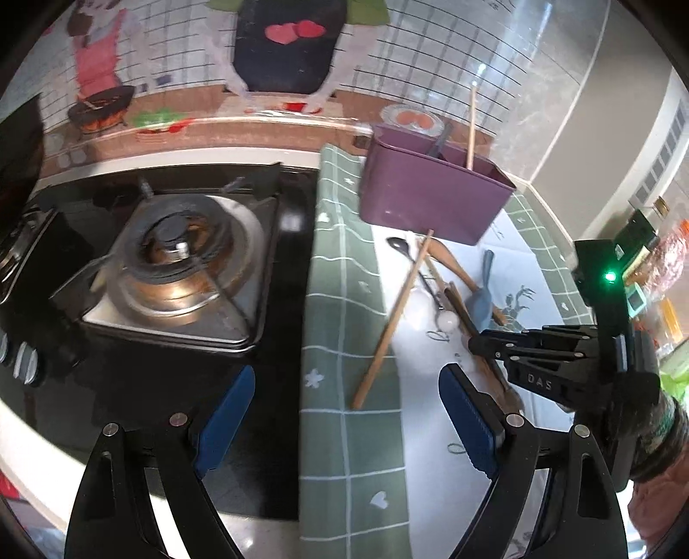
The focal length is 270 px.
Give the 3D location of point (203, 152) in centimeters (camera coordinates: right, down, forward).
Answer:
(-24.2, -23.5, 36.1)

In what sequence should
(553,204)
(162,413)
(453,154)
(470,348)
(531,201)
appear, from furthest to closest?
1. (531,201)
2. (553,204)
3. (453,154)
4. (470,348)
5. (162,413)

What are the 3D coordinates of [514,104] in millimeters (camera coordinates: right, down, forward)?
(309, -340, 320)

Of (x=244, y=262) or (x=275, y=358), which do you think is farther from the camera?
(x=244, y=262)

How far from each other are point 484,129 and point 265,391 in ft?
1.729

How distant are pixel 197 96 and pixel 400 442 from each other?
1.772 ft

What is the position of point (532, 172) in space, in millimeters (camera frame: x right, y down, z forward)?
(415, -263, 437)

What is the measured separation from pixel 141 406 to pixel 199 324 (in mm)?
87

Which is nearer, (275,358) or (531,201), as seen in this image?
(275,358)

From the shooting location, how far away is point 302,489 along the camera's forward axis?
0.136 m

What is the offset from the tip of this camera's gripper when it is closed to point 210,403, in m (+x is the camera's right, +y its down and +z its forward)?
(-0.046, 0.004, -0.053)

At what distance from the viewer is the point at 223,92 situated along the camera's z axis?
1.005 feet

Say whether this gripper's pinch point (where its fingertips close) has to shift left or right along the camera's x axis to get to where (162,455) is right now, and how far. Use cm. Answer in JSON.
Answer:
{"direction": "left", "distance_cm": 5.1}

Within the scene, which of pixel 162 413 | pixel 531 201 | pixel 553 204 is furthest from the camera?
pixel 531 201

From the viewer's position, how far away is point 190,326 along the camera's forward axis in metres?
0.191

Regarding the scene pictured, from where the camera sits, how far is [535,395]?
8.63 inches

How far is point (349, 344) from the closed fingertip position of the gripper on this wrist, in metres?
0.079

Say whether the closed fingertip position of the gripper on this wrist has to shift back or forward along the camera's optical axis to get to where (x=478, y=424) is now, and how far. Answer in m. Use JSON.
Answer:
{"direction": "back", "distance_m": 0.059}

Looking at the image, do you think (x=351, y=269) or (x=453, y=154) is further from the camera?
(x=453, y=154)

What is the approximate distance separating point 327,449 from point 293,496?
0.045 metres

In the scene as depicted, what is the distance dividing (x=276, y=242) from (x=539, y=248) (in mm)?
442

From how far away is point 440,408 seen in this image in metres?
0.197

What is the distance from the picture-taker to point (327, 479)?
0.142 metres

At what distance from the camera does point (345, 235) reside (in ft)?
0.889

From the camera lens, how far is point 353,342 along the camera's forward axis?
8.34 inches

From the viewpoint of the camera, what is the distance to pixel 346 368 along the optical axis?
19.7 centimetres

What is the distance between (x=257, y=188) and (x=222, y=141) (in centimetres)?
20.9
